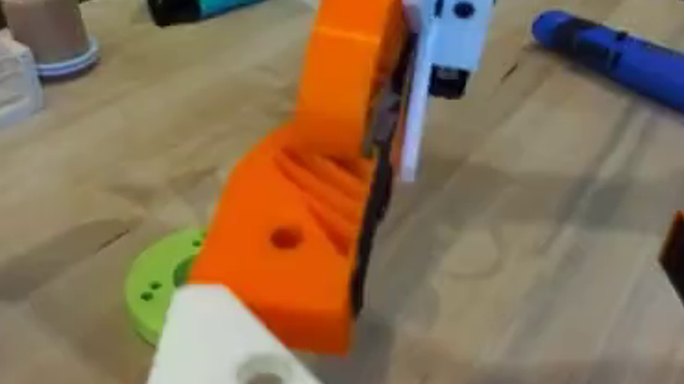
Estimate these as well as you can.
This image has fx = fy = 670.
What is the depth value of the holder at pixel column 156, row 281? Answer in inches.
Approx. 14.5 inches.
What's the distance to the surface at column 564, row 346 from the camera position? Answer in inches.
Approx. 14.8 inches.
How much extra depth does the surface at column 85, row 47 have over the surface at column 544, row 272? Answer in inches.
Approx. 6.6 inches.
